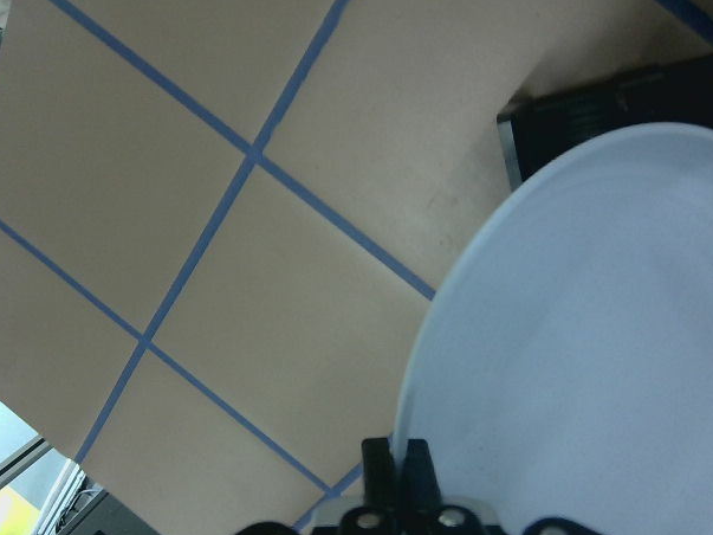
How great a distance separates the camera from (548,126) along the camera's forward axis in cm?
33.4

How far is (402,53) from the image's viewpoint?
0.38 meters

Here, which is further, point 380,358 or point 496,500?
point 380,358

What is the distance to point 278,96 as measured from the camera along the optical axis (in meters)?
0.42

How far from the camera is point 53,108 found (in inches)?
19.16

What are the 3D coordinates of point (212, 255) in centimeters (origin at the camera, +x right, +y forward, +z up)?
(-13.2, 50.1, 1.1)

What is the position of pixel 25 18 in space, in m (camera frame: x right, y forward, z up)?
(-0.279, 0.458, 0.210)

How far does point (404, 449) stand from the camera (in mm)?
149

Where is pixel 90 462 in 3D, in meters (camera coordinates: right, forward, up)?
(-0.324, 0.661, -0.237)

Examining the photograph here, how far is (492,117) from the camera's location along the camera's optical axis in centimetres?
37.4

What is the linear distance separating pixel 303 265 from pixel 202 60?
181 mm

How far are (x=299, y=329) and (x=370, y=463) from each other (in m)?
0.37

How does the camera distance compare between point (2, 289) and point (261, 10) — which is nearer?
point (261, 10)

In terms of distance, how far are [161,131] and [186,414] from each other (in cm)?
29.7

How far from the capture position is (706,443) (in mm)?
216

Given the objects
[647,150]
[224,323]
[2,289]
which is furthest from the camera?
[2,289]

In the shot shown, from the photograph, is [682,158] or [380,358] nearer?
[682,158]

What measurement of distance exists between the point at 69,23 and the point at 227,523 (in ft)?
1.75

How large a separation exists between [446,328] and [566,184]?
0.197 ft

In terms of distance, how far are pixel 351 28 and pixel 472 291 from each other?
275mm

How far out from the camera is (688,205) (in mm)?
195

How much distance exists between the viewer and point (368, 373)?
50.0 centimetres

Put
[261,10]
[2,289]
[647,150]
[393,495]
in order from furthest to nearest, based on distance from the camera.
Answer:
[2,289] > [261,10] > [647,150] > [393,495]
